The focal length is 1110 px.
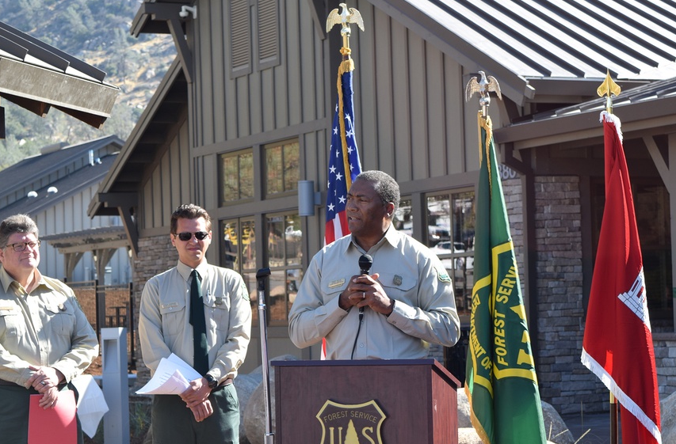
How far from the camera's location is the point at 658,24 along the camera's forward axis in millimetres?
13049

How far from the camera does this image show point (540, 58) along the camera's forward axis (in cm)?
1159

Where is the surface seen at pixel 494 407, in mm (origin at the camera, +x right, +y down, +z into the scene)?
(785, 932, 5583)

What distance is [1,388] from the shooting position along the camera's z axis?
5.64 metres

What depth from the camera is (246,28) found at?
15955 mm

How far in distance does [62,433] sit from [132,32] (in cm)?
1222

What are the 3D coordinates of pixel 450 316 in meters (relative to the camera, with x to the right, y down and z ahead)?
(0.50, 0.42, 4.95)

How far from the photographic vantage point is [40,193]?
3728 cm

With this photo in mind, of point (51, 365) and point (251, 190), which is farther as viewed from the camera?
point (251, 190)

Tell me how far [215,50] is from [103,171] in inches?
759

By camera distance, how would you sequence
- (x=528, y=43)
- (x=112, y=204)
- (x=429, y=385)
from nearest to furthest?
(x=429, y=385) < (x=528, y=43) < (x=112, y=204)

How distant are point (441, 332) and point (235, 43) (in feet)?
39.0

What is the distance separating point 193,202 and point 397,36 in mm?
5473

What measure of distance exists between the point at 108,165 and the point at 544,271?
27854 millimetres

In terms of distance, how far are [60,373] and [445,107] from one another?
752 cm

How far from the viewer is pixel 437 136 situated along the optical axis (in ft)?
41.3

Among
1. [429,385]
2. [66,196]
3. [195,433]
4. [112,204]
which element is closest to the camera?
[429,385]

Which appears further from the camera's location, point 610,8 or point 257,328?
point 257,328

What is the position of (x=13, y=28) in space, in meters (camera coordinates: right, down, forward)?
(-1.91, -1.14, 6.60)

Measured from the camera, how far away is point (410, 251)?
505cm

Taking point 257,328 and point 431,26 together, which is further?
point 257,328

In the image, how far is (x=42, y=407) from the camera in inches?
222

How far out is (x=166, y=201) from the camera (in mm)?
18850
